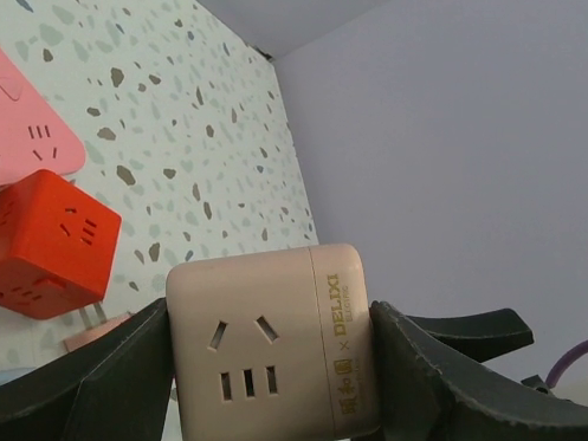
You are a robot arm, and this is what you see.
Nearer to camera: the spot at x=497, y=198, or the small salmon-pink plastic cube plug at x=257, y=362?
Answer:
small salmon-pink plastic cube plug at x=257, y=362
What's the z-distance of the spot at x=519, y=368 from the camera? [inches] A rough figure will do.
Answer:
25
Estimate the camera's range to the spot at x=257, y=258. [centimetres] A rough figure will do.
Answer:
14
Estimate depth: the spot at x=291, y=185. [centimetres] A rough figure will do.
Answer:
73
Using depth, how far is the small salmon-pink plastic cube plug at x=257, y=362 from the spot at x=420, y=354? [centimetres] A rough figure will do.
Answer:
5
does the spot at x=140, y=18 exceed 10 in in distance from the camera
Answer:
Yes.
